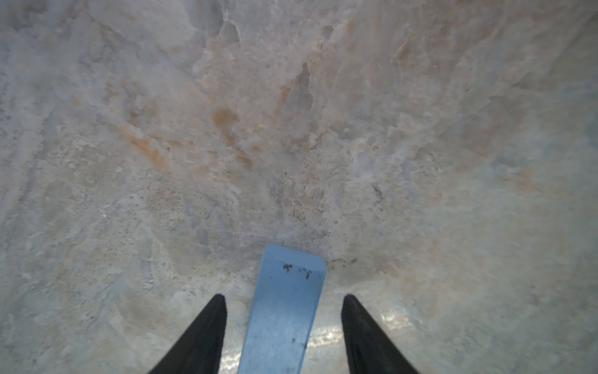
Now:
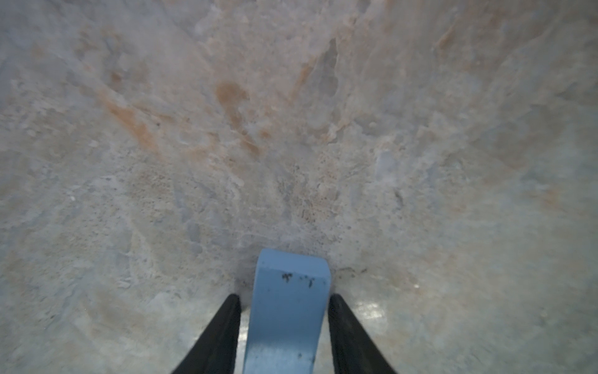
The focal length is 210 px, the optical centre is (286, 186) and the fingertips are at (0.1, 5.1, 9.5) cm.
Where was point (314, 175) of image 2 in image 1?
[300, 179]
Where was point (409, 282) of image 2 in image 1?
[397, 269]
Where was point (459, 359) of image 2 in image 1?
[456, 342]
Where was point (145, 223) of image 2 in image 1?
[162, 231]
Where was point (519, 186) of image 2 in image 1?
[490, 171]
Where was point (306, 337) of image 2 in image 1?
[301, 323]
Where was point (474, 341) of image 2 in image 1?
[469, 322]
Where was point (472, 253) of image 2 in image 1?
[454, 237]
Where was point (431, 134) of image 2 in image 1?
[400, 133]
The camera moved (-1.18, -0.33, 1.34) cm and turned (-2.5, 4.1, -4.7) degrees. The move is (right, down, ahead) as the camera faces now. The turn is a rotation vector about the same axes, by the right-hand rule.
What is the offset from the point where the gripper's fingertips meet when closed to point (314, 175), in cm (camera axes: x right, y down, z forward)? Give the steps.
Same point in image 1: (300, 179)
Lens distortion: small
Without the rotation = (300, 179) rotated by (2.5, -4.1, 4.7) degrees = (286, 170)
Disparity in x = 286 - 314 = -28 px
Pixels from centre = 286 - 286 = 0 px
Depth = (focal length · move right - pixels from centre · move ahead) / disparity = (210 · (-1.18) - 0 · 1.34) / (-28) = (-247.8 - 0) / (-28) = -247.8 / (-28) = 8.8 cm
Right of the camera = (x - centre x) · depth / focal length = (314 - 286) · 8.8 / 210 = 1.2 cm
Down from the camera = (y - centre y) · depth / focal length = (175 - 186) · 8.8 / 210 = -0.5 cm
Offset = (right, down, depth) - fingertips = (1.2, -0.5, 8.8) - (0.1, 5.1, 9.5) = (1.1, -5.6, -0.7) cm
If I closed now, would that point be between the fingertips? no
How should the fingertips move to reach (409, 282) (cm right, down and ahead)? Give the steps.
Same point in image 1: (397, 269)
Lens distortion: small
Without the rotation = (397, 269) rotated by (2.5, -4.1, 4.7) degrees = (370, 264)
Disparity in x = 370 - 409 = -39 px
Pixels from centre = 370 - 286 = 84 px
Depth = (focal length · move right - pixels from centre · move ahead) / disparity = (210 · (-1.18) - 84 · 1.34) / (-39) = (-247.8 - 112.56) / (-39) = -360.36 / (-39) = 9.2 cm
Right of the camera ≈ 5.5 cm
Down from the camera ≈ 4.0 cm
Offset = (right, down, depth) - fingertips = (5.5, 4.0, 9.2) - (0.1, 5.1, 9.5) = (5.4, -1.1, -0.3) cm
If I closed now, would that point be between the fingertips? no
